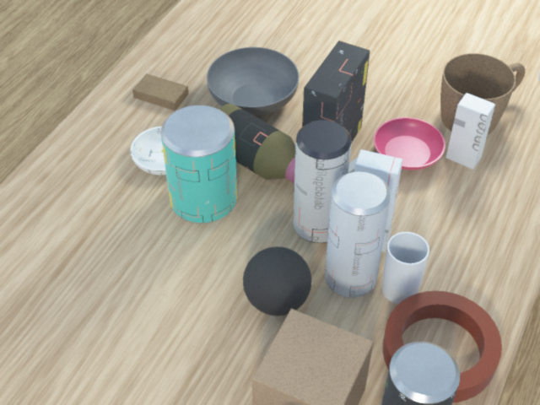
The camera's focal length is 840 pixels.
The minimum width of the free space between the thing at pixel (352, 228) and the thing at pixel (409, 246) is 0.5 centimetres.
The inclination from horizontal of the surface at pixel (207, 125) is 0 degrees.
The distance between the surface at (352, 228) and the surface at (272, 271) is 8.6 centimetres.
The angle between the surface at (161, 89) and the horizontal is 0 degrees.
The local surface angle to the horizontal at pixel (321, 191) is 90 degrees.
